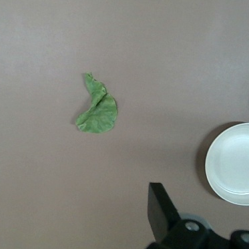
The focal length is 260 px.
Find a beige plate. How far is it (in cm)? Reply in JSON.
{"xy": [247, 163], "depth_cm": 61.5}
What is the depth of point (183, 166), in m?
0.628
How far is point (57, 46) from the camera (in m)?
0.616
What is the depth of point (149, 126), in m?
0.624
